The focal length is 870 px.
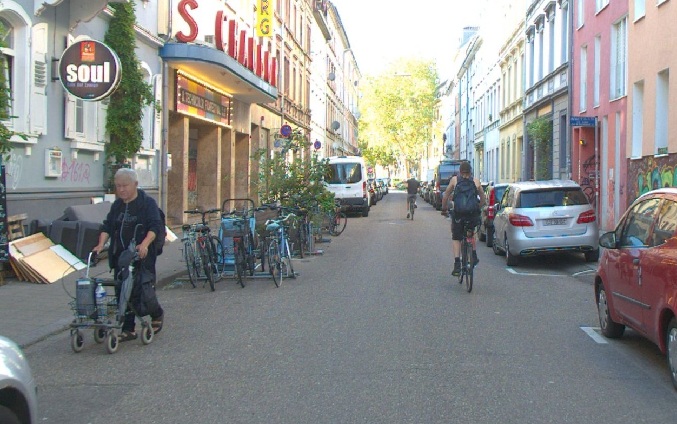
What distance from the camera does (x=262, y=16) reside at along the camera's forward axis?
33103mm

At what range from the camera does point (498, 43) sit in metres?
54.0

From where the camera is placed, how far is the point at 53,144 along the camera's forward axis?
50.0 feet

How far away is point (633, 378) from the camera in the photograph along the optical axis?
691 cm

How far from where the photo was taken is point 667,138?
1924 cm

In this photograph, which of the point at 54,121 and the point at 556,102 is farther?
the point at 556,102

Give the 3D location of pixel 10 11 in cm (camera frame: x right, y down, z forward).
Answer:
(-488, -286, 1345)

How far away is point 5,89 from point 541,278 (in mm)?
8740

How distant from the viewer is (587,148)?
28.5m

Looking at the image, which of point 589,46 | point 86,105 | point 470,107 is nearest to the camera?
point 86,105

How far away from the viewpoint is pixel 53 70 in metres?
15.1

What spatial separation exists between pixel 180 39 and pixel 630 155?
37.8 ft

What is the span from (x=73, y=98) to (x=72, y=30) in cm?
117

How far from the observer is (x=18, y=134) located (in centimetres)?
1360

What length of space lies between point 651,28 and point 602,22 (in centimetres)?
584

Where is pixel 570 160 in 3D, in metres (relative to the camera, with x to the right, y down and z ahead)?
(8.05, -1.71, 29.79)

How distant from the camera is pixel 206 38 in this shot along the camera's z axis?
23.7 m

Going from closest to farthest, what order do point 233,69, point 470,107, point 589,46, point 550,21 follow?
1. point 233,69
2. point 589,46
3. point 550,21
4. point 470,107

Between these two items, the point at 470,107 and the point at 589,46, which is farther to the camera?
the point at 470,107

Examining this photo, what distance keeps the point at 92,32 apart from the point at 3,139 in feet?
16.3

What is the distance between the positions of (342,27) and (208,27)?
52.4m

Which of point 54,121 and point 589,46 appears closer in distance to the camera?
point 54,121

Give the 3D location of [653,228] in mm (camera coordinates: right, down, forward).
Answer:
(2738, 142, 7397)
